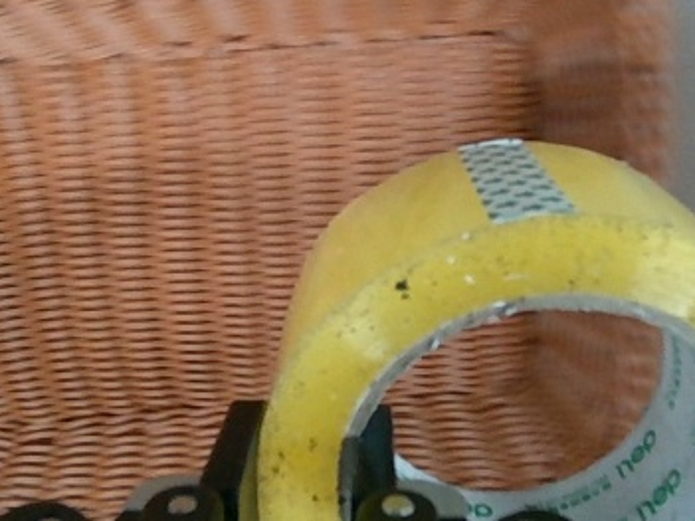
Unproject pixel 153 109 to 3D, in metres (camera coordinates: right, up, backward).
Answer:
(-0.085, 0.066, -0.330)

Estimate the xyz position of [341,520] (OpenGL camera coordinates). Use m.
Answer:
(-0.001, -0.046, -0.142)

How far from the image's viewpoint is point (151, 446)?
37.0cm

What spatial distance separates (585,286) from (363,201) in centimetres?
5.5

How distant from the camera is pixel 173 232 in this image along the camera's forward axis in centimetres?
35.1

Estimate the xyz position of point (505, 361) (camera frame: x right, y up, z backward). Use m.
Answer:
(0.077, -0.049, -0.380)

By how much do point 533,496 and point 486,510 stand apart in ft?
0.04

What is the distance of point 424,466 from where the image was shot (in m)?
0.36

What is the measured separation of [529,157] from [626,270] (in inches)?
1.31

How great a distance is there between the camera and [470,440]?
1.213ft

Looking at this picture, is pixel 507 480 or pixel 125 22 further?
pixel 507 480

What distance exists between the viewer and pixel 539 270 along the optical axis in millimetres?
123

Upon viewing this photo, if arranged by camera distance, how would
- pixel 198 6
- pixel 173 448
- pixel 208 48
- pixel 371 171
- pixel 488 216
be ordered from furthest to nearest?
pixel 173 448 > pixel 371 171 > pixel 208 48 > pixel 198 6 > pixel 488 216

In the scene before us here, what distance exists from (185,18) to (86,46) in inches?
1.92

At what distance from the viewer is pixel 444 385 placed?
38.5cm

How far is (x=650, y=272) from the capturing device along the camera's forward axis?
122 mm

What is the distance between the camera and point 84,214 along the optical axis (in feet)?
1.13

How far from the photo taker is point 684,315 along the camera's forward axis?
126 millimetres

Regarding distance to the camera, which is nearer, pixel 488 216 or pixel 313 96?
pixel 488 216

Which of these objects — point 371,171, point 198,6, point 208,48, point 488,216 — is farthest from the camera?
point 371,171

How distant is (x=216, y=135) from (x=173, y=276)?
0.07 metres

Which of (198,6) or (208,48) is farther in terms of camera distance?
(208,48)

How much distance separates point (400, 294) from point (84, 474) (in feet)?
0.93
